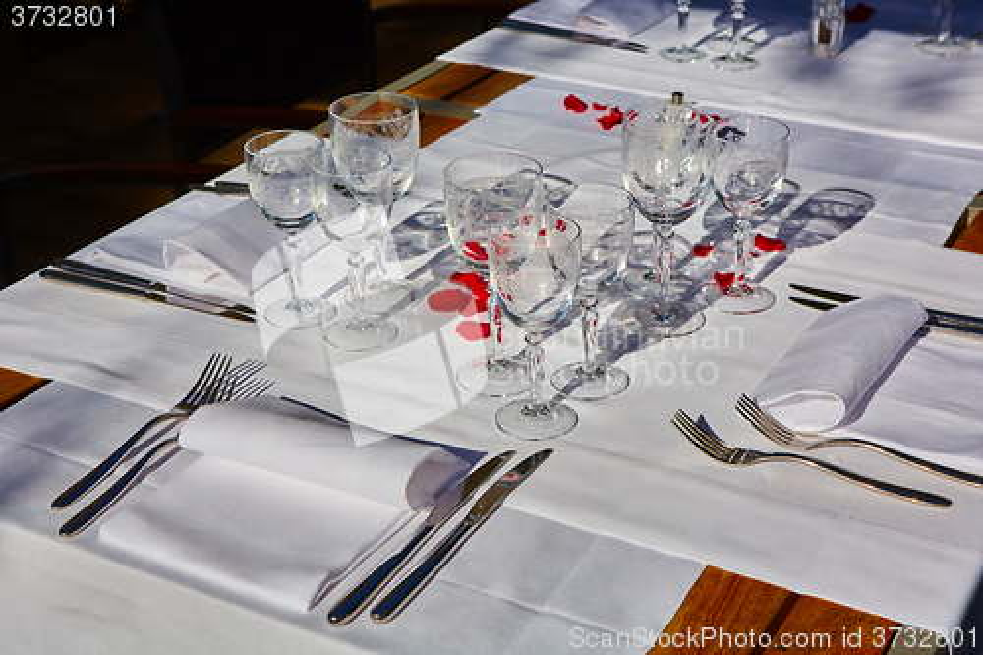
How long is the glass base at pixel (661, 319) in actual size (cm)? Round it. Format: JSON
Answer:
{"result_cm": 7}
which is larger the water goblet at pixel (470, 240) or the folded white napkin at pixel (280, 500)
Format: JSON
Answer:
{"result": "folded white napkin"}
Width of the water goblet at pixel (470, 240) please. I need it in cm. Round it. Format: JSON
Answer:
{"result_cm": 7}
How wide must the gripper open to fit around the folded white napkin at pixel (280, 500) (cm)? Round it. Format: JSON
Answer:
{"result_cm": 14}
